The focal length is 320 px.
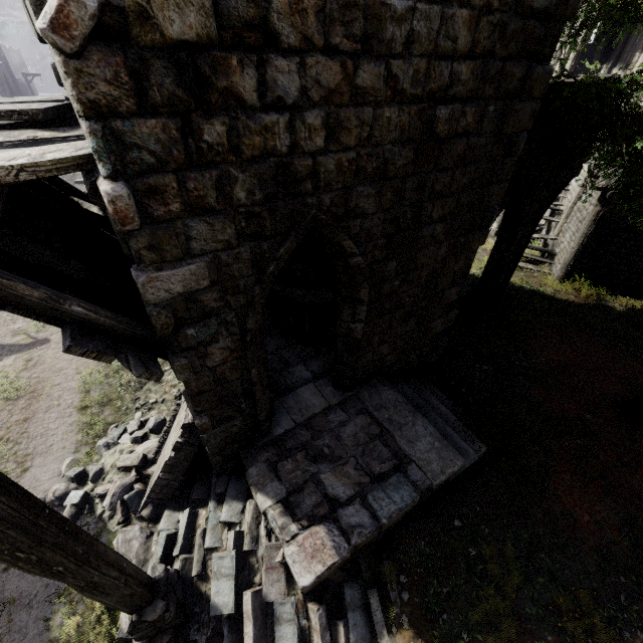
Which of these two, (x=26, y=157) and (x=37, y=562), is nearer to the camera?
(x=37, y=562)

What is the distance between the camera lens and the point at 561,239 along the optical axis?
14211 millimetres

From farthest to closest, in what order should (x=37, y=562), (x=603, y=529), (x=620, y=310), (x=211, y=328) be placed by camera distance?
(x=620, y=310), (x=603, y=529), (x=211, y=328), (x=37, y=562)

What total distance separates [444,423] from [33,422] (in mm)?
9375

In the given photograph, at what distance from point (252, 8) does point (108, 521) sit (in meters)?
7.75

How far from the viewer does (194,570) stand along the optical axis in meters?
4.88

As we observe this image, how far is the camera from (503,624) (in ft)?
15.6

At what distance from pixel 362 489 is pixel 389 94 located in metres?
5.68

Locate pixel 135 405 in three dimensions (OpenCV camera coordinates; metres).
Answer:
(-4.72, 2.13, 8.15)

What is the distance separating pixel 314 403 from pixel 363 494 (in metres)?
1.92

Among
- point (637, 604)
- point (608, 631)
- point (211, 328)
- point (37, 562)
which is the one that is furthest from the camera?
point (637, 604)

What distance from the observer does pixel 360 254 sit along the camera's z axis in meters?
4.69

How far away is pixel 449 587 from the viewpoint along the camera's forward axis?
17.1 feet

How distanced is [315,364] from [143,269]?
4.94 m

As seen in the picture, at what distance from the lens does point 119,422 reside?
7688 mm

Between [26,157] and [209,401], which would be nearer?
[26,157]

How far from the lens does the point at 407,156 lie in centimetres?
413

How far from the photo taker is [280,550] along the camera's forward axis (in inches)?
197

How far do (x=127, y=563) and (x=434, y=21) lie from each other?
6.75 m

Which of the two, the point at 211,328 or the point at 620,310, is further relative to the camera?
the point at 620,310

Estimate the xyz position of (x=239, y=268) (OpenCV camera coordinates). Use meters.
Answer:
(-0.94, -0.61, 3.71)

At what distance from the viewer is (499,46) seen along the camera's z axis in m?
3.96

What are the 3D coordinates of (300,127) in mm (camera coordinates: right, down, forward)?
(-204, -1922, 3178)
